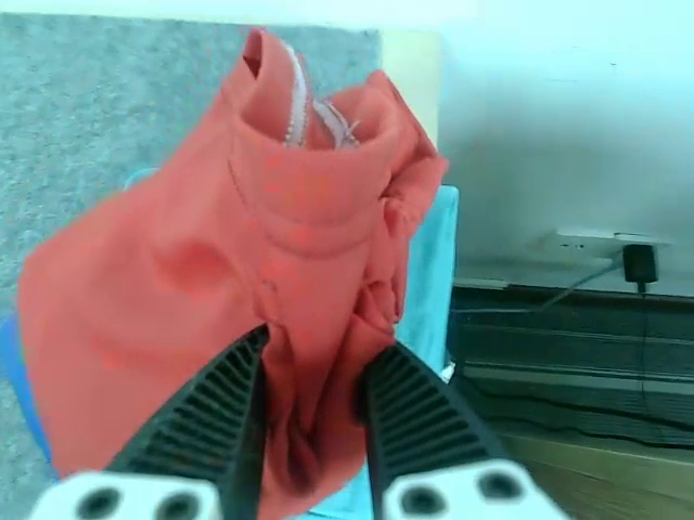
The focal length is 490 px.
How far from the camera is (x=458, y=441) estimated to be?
0.284ft

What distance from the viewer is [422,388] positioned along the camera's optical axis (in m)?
0.100

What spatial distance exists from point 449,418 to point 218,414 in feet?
0.142

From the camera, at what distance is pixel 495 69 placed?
44.7 centimetres

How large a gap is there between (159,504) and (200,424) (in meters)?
0.020

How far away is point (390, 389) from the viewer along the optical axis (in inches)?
4.02

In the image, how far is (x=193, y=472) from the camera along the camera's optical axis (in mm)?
82

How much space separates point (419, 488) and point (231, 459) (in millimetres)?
33

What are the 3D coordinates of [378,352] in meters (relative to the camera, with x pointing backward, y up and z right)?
(-0.116, -0.023, 0.009)

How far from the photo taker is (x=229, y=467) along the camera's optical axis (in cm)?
8.4

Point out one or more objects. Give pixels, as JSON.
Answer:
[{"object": "orange-red shirt", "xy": [272, 250]}, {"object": "pale turquoise shirt", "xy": [433, 271]}]

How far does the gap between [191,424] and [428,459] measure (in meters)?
0.043

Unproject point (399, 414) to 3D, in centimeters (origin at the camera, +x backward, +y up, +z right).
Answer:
(-9.6, -3.1, 1.1)

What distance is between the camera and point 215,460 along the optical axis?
0.085 m

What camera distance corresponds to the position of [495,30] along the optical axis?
411 mm
